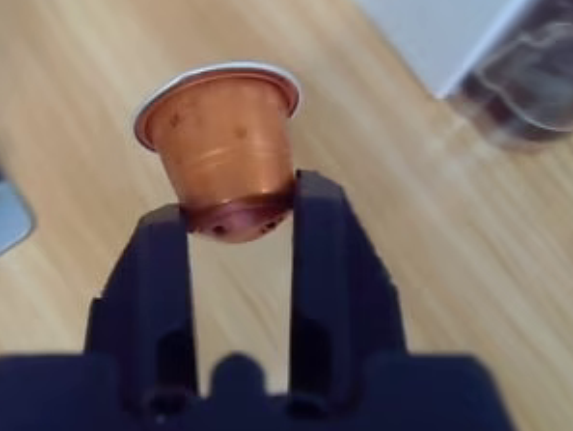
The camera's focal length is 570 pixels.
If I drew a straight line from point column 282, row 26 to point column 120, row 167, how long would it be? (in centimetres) Approximately 14.7 centimetres.
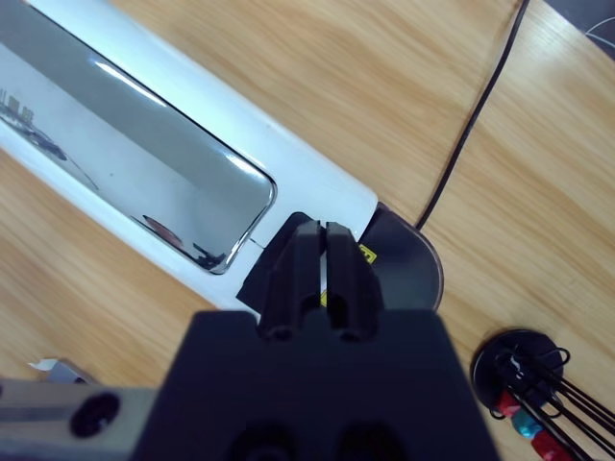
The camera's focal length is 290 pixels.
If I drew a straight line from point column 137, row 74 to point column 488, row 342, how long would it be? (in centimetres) Approximately 40.8 centimetres.
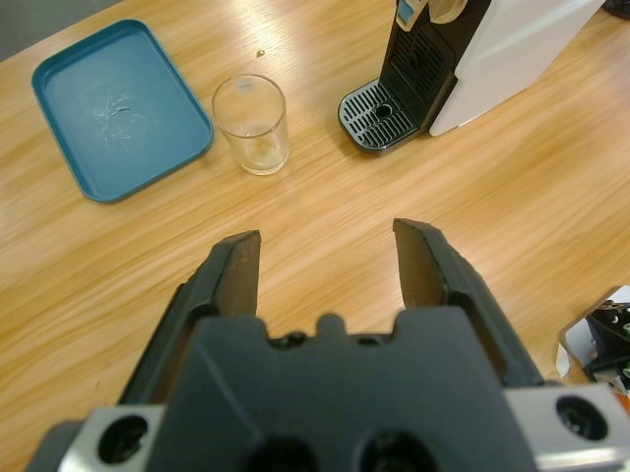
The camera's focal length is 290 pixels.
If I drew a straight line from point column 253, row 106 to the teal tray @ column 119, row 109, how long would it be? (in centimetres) Approximately 18.4 centimetres.
